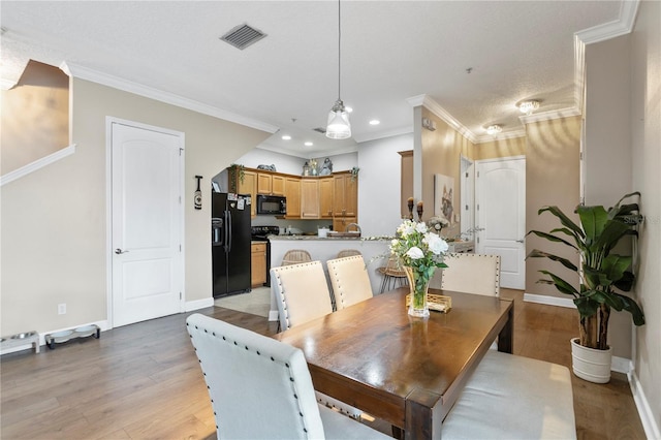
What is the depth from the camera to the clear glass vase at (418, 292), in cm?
172.4
